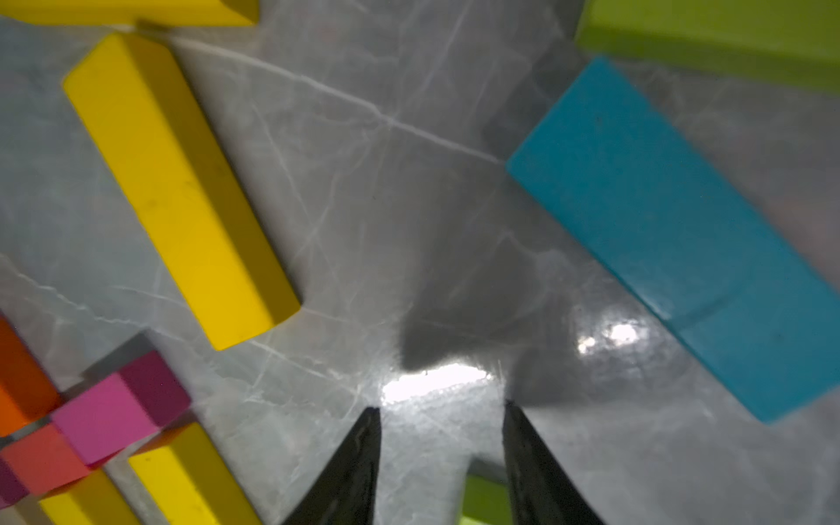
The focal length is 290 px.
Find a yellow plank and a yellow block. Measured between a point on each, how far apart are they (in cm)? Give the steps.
Yellow plank: at (89, 502), depth ≈ 15.7 cm
Yellow block: at (127, 88), depth ≈ 8.7 cm
Offset in the image plane ≈ 19.1 cm
Depth offset = 15.7 − 8.7 = 7.0 cm
Distance = √(offset in the image plane² + depth offset²) = √(19.1² + 7.0²) = 20.3 cm
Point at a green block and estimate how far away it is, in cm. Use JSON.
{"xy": [774, 40], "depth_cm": 5.7}
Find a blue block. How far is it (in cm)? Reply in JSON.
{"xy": [605, 162], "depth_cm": 6.8}
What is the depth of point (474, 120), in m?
0.083
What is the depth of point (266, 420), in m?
0.130
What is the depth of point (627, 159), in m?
0.067
